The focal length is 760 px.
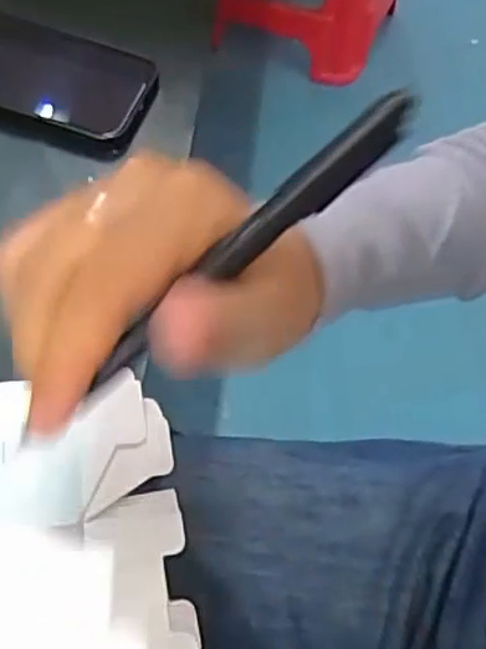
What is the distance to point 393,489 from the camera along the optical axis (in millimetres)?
465

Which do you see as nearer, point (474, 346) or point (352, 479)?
point (352, 479)

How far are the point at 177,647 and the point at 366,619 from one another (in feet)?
0.636

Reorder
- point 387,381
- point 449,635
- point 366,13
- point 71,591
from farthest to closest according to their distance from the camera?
point 366,13, point 387,381, point 449,635, point 71,591

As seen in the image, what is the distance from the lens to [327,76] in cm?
153.7

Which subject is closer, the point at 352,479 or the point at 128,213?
the point at 128,213

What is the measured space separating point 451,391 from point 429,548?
136 mm

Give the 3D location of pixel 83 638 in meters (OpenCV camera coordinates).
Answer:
(-0.033, 0.064, 0.161)

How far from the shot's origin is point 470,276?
35.5 centimetres

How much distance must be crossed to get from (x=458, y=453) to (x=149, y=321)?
0.362 m

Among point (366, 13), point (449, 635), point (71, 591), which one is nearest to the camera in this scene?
point (71, 591)

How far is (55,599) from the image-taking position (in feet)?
0.534

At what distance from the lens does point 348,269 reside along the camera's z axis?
266 millimetres

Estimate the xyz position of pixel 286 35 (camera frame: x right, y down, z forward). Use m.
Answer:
(0.083, -0.552, 1.407)

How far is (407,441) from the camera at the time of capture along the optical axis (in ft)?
1.694

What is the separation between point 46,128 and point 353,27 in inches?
49.76

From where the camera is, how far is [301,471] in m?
0.473

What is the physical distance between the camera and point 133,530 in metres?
0.292

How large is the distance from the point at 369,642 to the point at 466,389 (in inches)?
7.49

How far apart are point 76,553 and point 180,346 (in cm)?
6.0

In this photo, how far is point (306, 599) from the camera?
1.431ft

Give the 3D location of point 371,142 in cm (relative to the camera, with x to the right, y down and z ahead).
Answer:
(3.5, -5.0, 20.5)

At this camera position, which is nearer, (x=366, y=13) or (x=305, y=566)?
(x=305, y=566)
